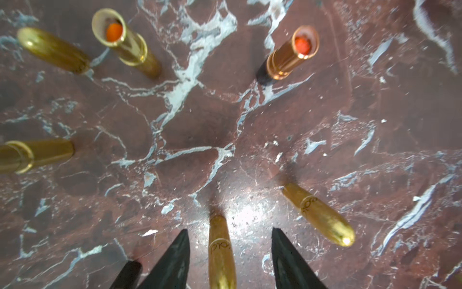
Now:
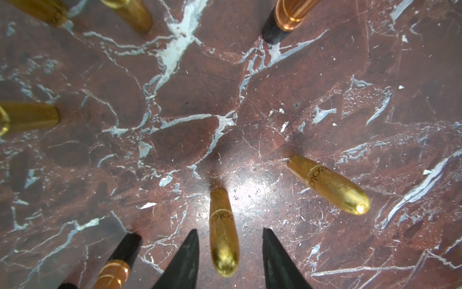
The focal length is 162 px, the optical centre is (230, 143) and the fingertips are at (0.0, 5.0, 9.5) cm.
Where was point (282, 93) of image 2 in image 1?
[276, 127]
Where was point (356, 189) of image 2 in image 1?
[342, 222]
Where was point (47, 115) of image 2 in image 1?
[63, 149]
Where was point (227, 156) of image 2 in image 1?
[225, 185]
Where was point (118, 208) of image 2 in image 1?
[121, 236]
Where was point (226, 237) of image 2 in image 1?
[224, 267]
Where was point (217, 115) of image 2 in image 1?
[216, 147]
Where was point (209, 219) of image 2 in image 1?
[208, 247]
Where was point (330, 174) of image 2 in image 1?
[320, 205]
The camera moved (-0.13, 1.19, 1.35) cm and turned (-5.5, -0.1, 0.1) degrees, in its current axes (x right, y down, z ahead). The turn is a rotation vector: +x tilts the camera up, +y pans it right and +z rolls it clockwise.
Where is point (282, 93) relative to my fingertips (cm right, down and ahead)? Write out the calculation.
Match in image 1: (276, 127)
Lens distortion: small, but non-square pixels can throw off triangulation
Depth ≈ 14.5 cm
Right of the camera ≈ 4.7 cm
Down from the camera ≈ -4.2 cm
Offset = (right, down, depth) - fingertips = (4.7, -4.2, 14.5) - (0.0, 5.0, 9.5) = (4.7, -9.2, 5.0) cm
Between the fingers? no
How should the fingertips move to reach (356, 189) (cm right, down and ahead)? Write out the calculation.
Match in image 1: (342, 222)
Lens distortion: small
With the camera's turn undone = (342, 222) rotated by (5.5, 0.1, -0.1) degrees = (338, 203)
Disparity in x = 338 - 356 = -18 px
Pixels from centre = 338 - 230 = 108 px
Depth = (focal length · move right - pixels from centre · move ahead) / disparity = (162 · (-0.13) - 108 · 1.35) / (-18) = (-21.06 - 145.8) / (-18) = -166.86 / (-18) = 9.3 cm
Right of the camera ≈ 7.3 cm
Down from the camera ≈ 2.4 cm
Offset = (right, down, depth) - fingertips = (7.3, 2.4, 9.3) - (0.0, 5.0, 9.5) = (7.3, -2.6, -0.2) cm
Between the fingers? no
